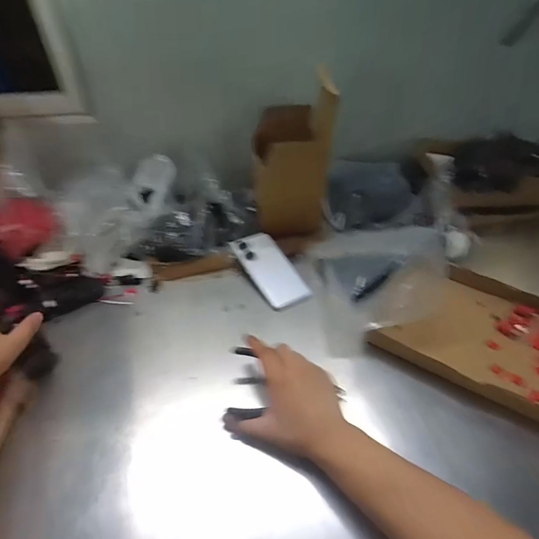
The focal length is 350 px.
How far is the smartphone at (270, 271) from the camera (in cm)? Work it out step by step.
Edges: (244, 237), (293, 304)
True span parallel to the image plane ≈ 14.7 cm
Apparent span = √((293 - 244)² + (304 - 237)²) = 83 px
Distance from the camera = focal length × true span / apparent span = 350 × 14.7 / 83 = 62.0 cm
